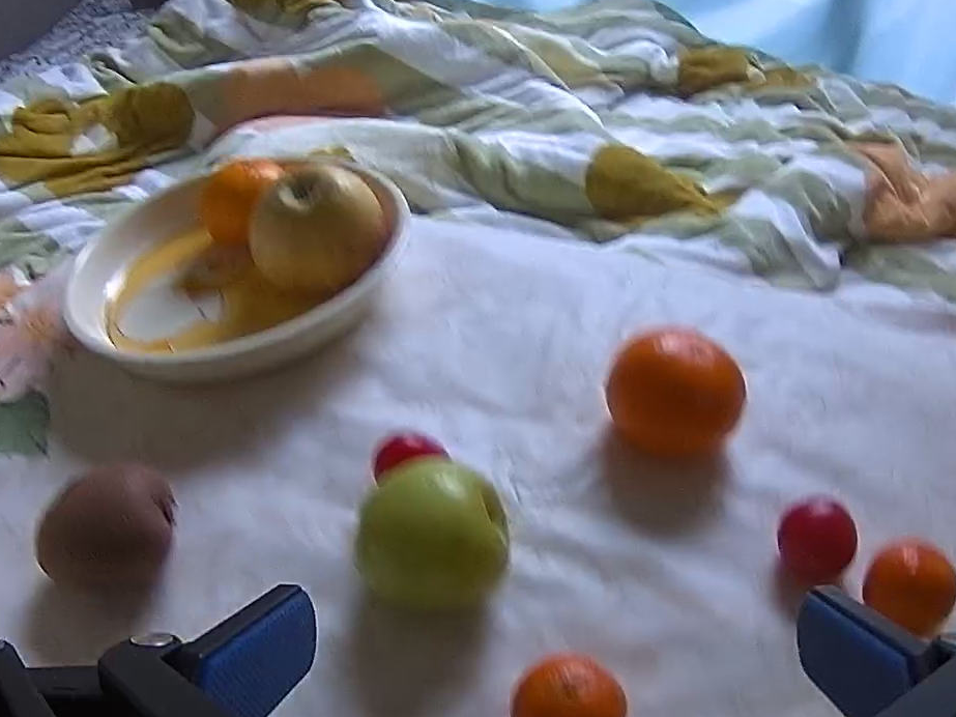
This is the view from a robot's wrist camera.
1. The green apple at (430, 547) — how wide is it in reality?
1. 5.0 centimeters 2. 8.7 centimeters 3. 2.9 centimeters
1.
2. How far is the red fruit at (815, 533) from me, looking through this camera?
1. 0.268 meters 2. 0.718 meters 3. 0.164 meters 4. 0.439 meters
1.
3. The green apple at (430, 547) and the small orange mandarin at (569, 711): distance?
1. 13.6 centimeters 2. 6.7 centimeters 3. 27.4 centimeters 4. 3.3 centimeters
2.
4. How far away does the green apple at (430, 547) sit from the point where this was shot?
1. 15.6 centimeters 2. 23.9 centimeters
2.
